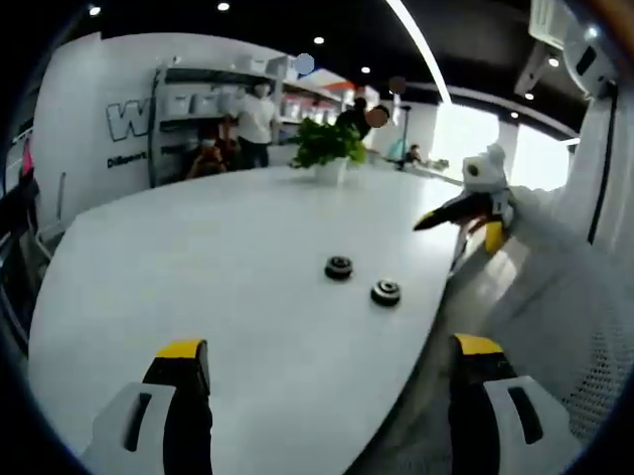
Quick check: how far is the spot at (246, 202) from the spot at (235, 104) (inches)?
68.7in

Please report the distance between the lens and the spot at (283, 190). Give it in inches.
31.3in

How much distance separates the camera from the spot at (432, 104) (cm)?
386.3cm

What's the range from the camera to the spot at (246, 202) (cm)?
63.1cm

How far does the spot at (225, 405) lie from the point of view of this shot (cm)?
13.1cm

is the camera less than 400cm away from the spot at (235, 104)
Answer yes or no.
Yes

